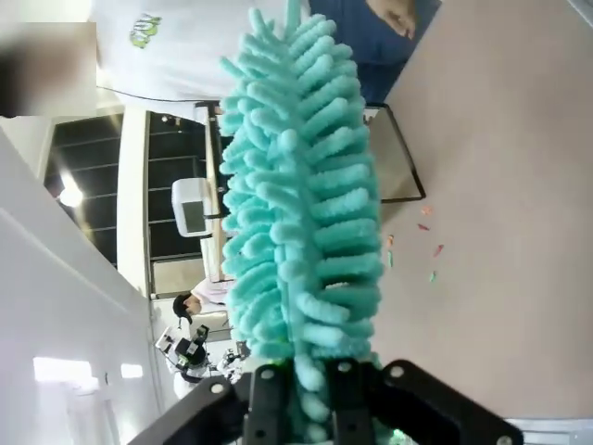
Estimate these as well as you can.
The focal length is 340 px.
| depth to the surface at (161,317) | 550.4 cm |
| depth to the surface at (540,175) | 31.0 cm |
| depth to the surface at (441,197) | 49.6 cm |
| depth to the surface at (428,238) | 54.1 cm |
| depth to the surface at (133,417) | 344.9 cm |
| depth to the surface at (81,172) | 521.0 cm |
